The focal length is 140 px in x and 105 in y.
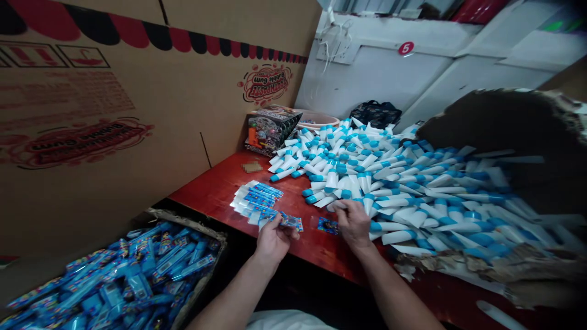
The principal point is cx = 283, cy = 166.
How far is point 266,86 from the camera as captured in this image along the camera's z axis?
530 mm

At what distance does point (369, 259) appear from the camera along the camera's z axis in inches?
11.01

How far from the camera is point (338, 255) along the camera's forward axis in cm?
34.5

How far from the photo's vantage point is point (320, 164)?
58.0 cm

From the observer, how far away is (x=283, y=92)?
695mm

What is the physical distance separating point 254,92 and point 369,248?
64.8cm

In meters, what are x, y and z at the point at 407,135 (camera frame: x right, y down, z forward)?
(0.542, -0.177, 0.633)

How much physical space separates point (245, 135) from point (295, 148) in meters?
0.22

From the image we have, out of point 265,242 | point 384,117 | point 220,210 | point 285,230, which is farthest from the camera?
point 384,117

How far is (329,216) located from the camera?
0.43m

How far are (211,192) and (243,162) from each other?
7.48 inches

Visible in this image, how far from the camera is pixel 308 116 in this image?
35.38 inches

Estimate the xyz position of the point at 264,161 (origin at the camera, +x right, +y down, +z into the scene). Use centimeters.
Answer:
(-7.3, -2.2, 57.4)

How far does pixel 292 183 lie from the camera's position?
517 mm

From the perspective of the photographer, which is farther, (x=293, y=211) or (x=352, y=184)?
(x=352, y=184)

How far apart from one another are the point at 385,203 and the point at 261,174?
0.40 m

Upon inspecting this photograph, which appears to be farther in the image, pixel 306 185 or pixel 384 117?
pixel 384 117

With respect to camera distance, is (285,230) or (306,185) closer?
(285,230)

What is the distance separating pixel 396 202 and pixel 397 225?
0.09m

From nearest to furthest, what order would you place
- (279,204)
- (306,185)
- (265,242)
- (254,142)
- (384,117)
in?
(265,242) → (279,204) → (306,185) → (254,142) → (384,117)

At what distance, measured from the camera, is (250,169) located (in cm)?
53.0

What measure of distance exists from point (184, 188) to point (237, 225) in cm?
22.7

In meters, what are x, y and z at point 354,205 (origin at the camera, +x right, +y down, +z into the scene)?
(0.155, 0.115, 0.319)
